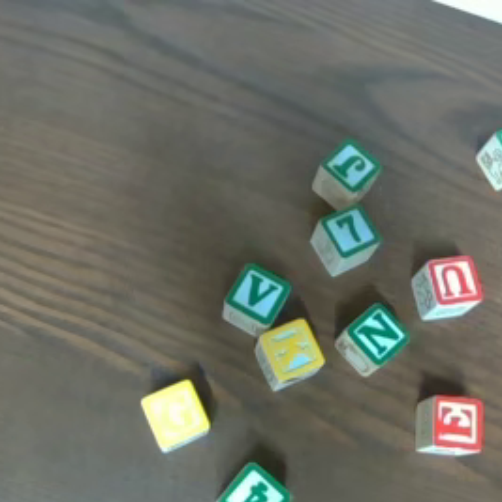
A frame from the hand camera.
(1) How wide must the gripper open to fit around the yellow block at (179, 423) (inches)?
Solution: 1.2 in or so.
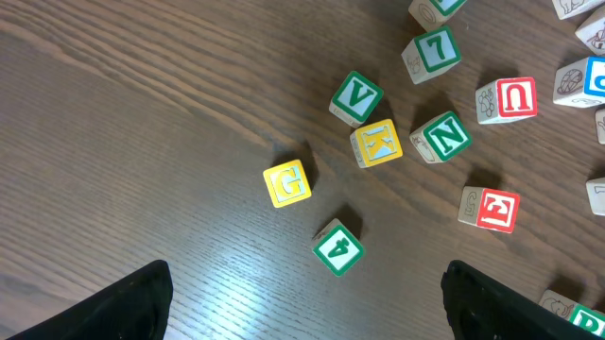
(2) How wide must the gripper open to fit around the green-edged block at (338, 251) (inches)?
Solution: 1.2 in or so.
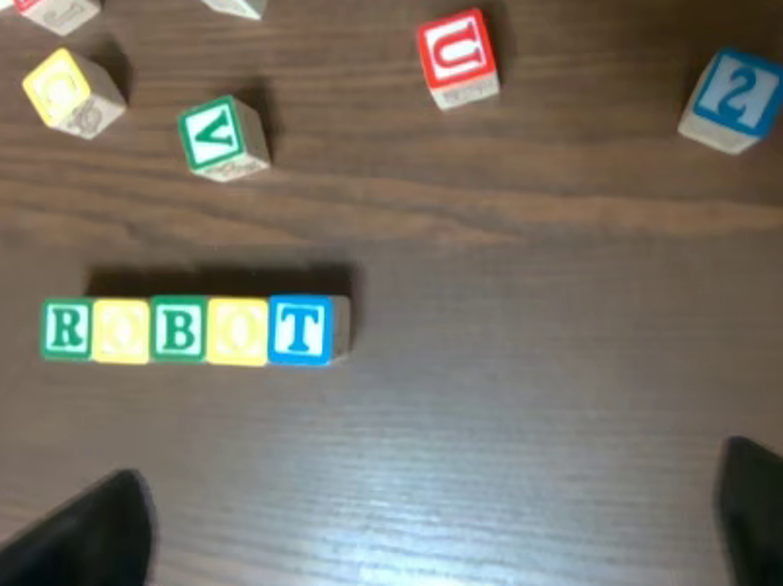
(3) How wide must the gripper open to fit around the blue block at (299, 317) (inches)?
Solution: 1.2 in or so.
